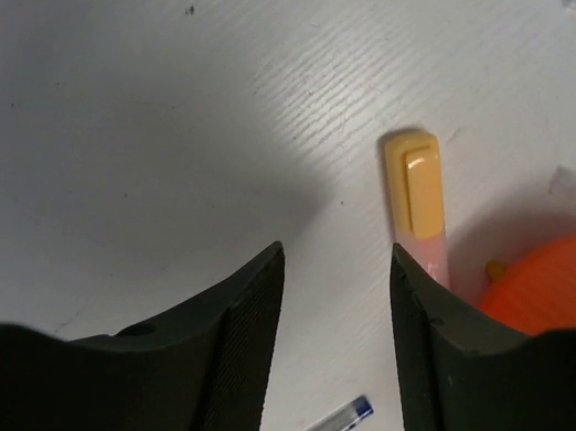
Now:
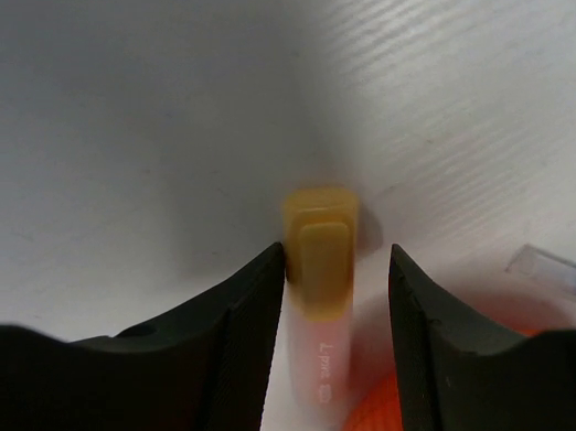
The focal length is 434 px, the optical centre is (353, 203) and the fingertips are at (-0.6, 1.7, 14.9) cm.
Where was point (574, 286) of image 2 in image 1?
out of view
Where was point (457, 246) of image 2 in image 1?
[510, 174]
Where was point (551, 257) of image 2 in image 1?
out of view
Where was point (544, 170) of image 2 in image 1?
[558, 103]
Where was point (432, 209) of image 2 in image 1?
[487, 145]
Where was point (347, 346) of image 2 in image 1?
[445, 264]
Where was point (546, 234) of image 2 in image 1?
[572, 154]
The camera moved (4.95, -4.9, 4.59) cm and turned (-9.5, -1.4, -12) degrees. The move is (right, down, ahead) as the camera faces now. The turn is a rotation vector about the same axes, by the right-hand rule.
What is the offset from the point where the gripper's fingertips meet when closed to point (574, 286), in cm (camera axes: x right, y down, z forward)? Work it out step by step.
In image 1: out of view, so can't triangulate
Depth: about 17.9 cm
Right of the camera = (x - centre x) * depth / focal length = (574 - 353) * 17.9 / 434 = 9.1 cm
Down from the camera = (y - centre y) * depth / focal length = (286 - 203) * 17.9 / 434 = 3.4 cm
Offset = (right, down, depth) - fingertips = (9.1, 3.4, 17.9) - (-0.6, 1.7, 14.9) = (9.7, 1.7, 3.0) cm
Between the fingers? no
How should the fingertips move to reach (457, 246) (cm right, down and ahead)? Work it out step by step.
In image 1: (510, 174)
Lens distortion: small
Without the rotation = (510, 174) rotated by (9.5, 1.4, 12) degrees = (535, 136)
Shift in y = 136 - 246 = -110 px
Pixels from centre = 136 - 203 = -67 px
Depth = (focal length * move down - pixels from centre * move ahead) / shift = (434 * (-4.9) - (-67) * 4.59) / (-110) = (-2126.6 - (-307.53)) / (-110) = -1819.07 / (-110) = 16.5 cm
Right of the camera = (x - centre x) * depth / focal length = (457 - 353) * 16.5 / 434 = 4.0 cm
Down from the camera = (y - centre y) * depth / focal length = (246 - 203) * 16.5 / 434 = 1.6 cm
Offset = (right, down, depth) - fingertips = (4.0, 1.6, 16.5) - (-0.6, 1.7, 14.9) = (4.6, -0.1, 1.6) cm
Between the fingers? maybe
